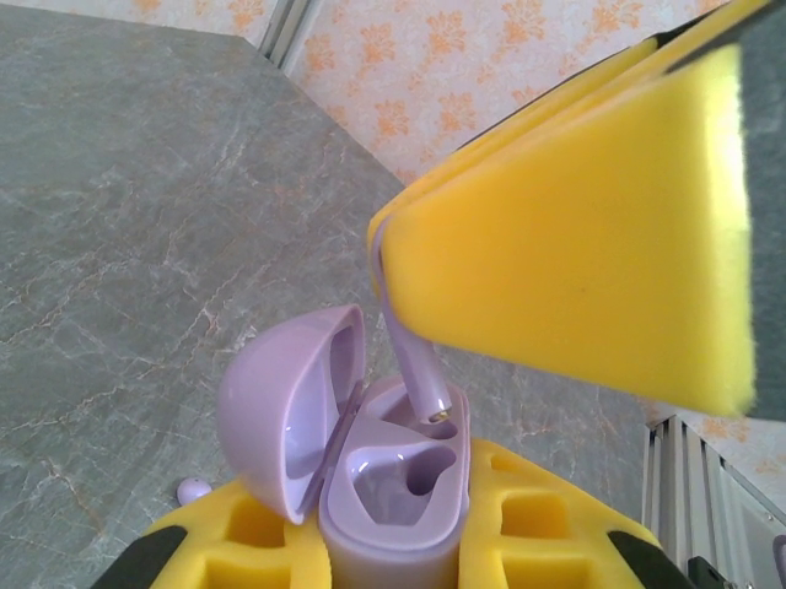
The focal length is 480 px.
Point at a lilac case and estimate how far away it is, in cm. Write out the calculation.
Location: (310, 438)
Endpoints: (222, 446), (468, 446)
Size in pixels = 468 − 222 = 246 px
True size ≈ 3.7 cm
Distance from the camera = focal length × true size ÷ size in pixels = 480 × 3.7 ÷ 246 = 7.2 cm
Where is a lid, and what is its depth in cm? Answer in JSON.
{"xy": [290, 387], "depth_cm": 6.2}
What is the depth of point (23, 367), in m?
0.231
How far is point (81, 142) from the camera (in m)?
0.352
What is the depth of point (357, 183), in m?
0.548
